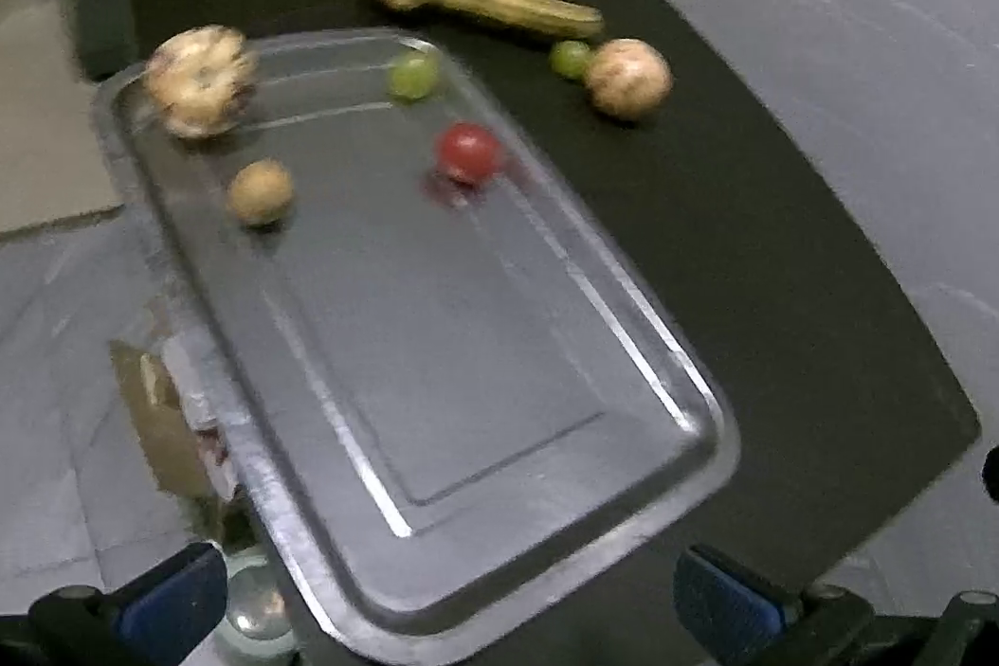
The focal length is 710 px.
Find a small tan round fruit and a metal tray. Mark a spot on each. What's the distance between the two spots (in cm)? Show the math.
Small tan round fruit: pixel (262, 191), depth ≈ 27.4 cm
Metal tray: pixel (456, 405), depth ≈ 28.1 cm
Offset in the image plane ≈ 11.7 cm
Depth offset = 28.1 − 27.4 = 0.7 cm
Total distance = √(offset in the image plane² + depth offset²) = √(11.7² + 0.7²) = 11.7 cm
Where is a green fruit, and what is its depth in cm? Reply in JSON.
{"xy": [567, 59], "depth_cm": 41.7}
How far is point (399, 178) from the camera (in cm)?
33.7
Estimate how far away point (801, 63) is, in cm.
48.5
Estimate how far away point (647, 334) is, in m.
0.319
